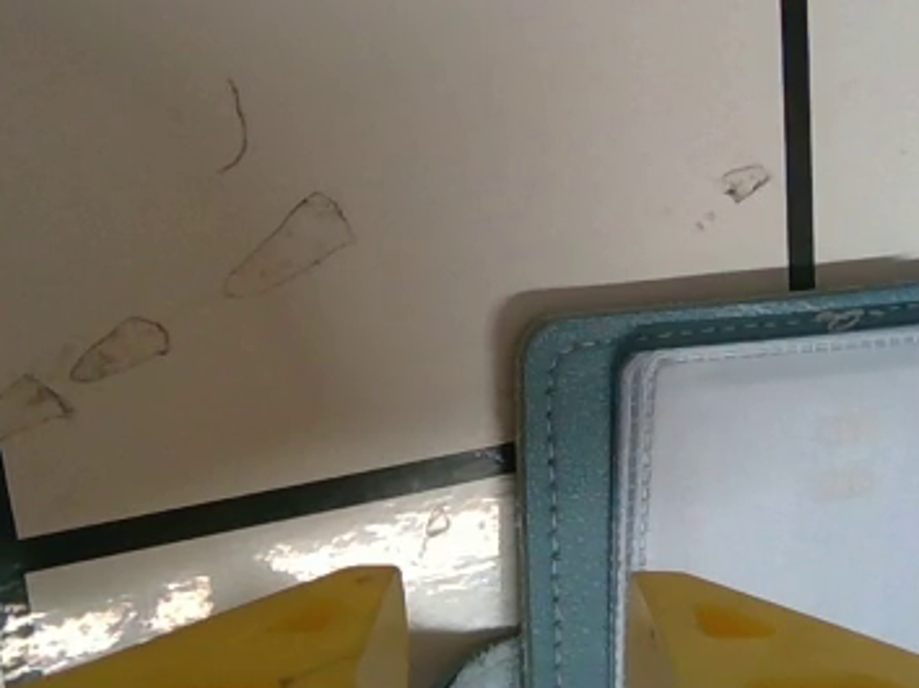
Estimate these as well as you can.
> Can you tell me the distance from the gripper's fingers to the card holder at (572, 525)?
3.4 centimetres
